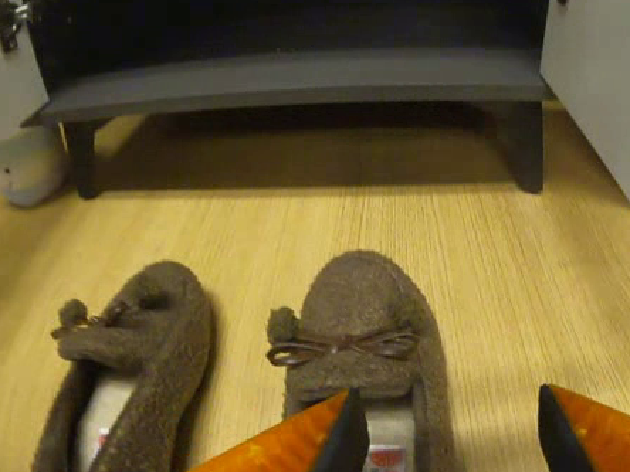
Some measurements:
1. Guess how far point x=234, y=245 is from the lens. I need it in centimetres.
40.3 centimetres.
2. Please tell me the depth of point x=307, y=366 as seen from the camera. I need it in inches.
9.1 inches.
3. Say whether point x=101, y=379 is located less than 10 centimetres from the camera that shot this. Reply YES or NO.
NO.
